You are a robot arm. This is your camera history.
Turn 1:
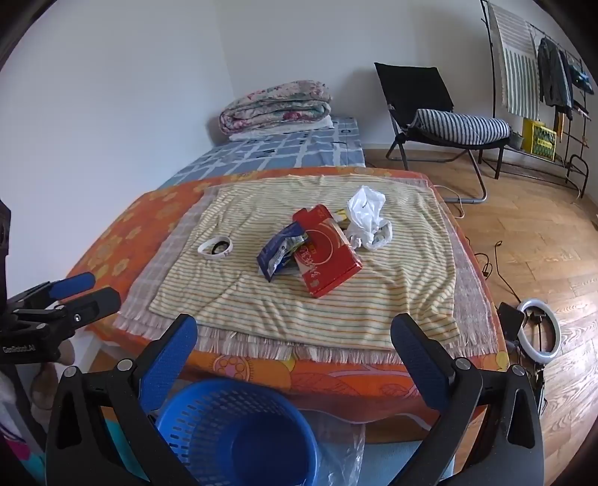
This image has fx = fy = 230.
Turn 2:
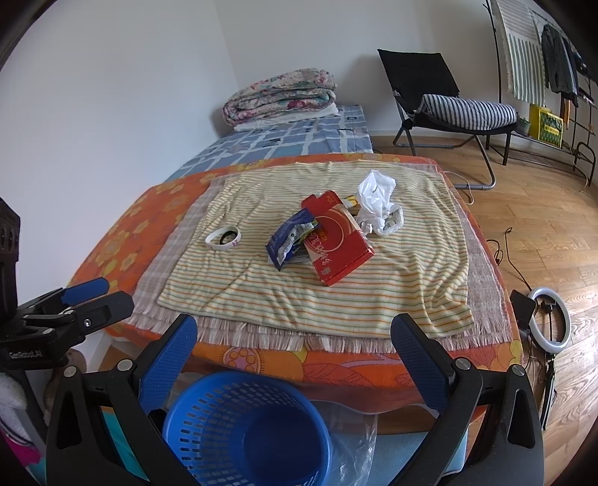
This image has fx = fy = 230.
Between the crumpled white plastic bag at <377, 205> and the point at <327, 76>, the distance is 119.2 centimeters.
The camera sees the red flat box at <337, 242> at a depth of 30.9 centimeters.
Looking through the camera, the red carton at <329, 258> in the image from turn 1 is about 31.6 centimeters away.
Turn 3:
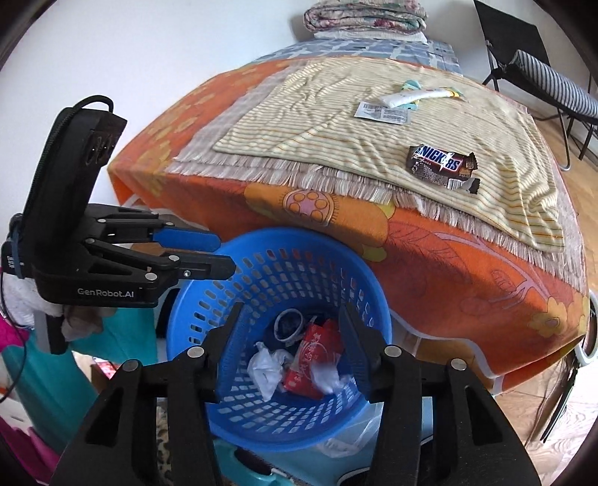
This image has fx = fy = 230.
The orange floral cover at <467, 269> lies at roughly 15.4 centimeters from the camera.
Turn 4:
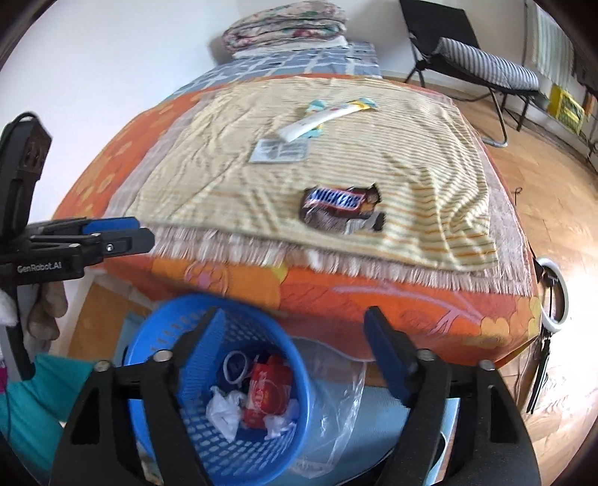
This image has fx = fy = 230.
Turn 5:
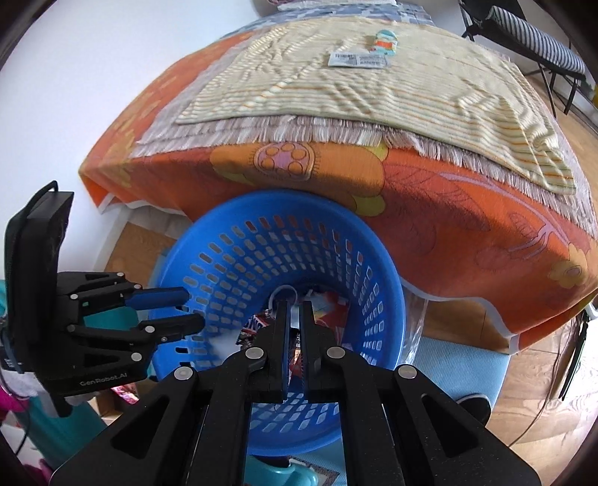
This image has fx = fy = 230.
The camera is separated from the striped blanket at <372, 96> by 17.3 centimeters.
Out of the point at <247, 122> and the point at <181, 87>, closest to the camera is the point at <247, 122>.
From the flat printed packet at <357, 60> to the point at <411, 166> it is 18.7 centimeters.
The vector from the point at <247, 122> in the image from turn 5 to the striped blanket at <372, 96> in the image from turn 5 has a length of 12.7 centimeters.
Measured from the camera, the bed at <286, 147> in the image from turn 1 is 105.2 centimeters away.
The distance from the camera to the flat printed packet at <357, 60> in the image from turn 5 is 20.9 centimeters.
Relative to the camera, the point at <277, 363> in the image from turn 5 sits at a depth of 7.6 centimeters.
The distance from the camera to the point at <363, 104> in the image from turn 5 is 17.2 centimeters.
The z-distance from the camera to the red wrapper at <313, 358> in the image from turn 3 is 38.0 centimeters.
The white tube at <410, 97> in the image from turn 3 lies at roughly 25.5 centimeters from the camera.
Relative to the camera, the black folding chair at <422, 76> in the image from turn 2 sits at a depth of 105.2 centimeters.
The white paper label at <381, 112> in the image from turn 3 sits 26.9 centimeters from the camera.
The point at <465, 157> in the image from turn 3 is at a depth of 18.2 centimeters.
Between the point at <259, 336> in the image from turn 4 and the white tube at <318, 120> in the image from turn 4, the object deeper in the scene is the point at <259, 336> in the image from turn 4.
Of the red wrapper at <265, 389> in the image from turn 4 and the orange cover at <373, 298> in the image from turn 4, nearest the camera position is the orange cover.
